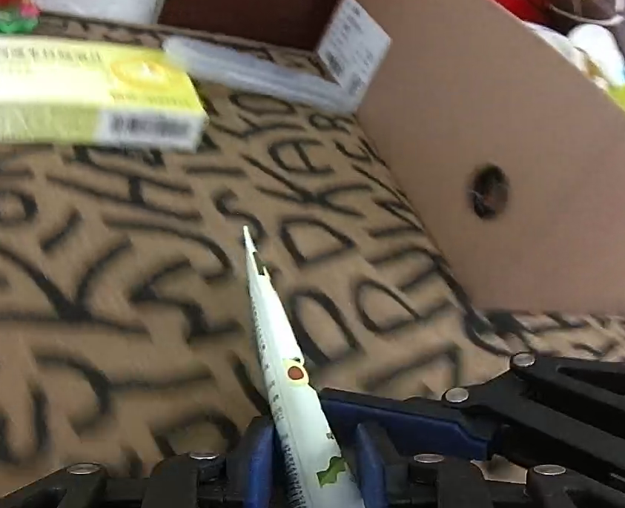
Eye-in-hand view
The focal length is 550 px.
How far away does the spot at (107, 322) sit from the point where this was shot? The depth is 16.9cm.
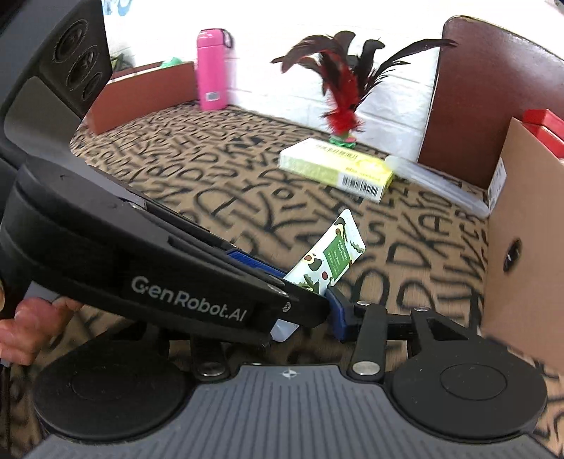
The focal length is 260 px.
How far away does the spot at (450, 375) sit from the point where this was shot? The depth is 4.8cm.
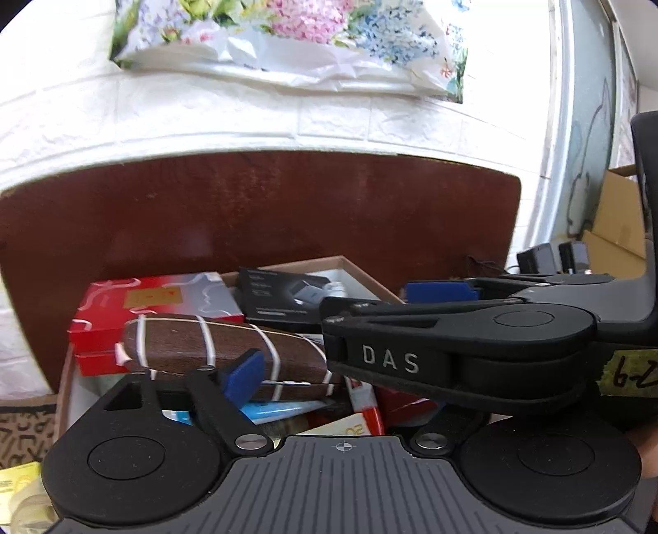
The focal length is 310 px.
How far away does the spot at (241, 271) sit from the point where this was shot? The depth is 29.7cm.
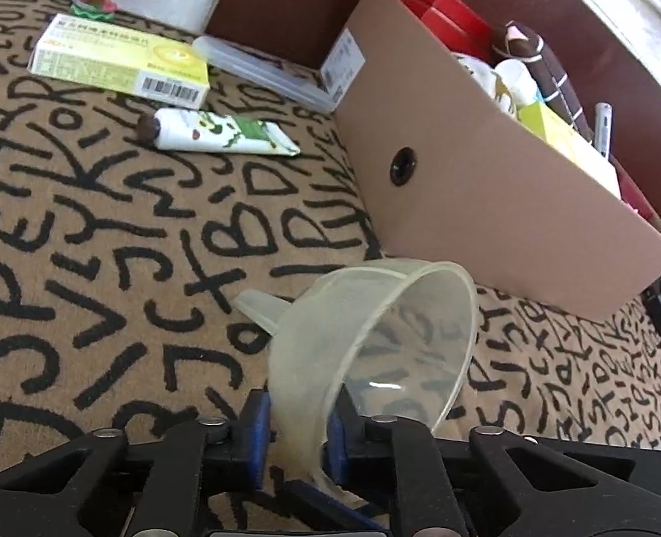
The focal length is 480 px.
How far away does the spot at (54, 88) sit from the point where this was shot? The depth is 24.8cm.
